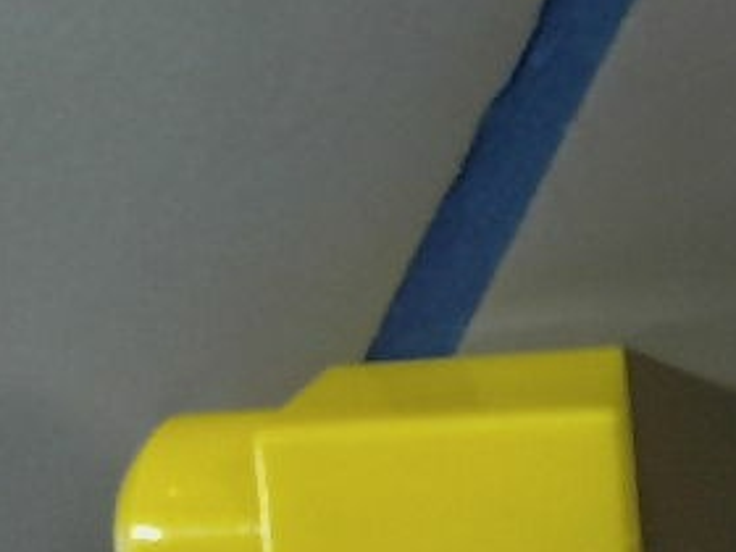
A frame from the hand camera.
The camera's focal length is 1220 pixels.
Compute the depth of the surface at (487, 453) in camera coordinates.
The z-distance from the camera to the surface at (487, 453) is 4.6 inches.
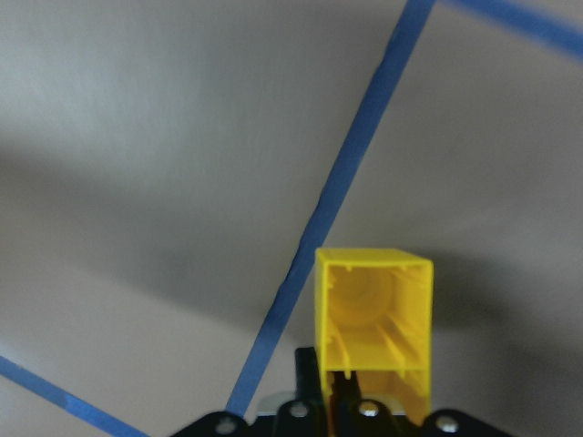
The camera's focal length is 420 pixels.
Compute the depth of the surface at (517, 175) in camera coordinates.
The z-distance from the camera to the surface at (517, 175) is 6.8 inches.
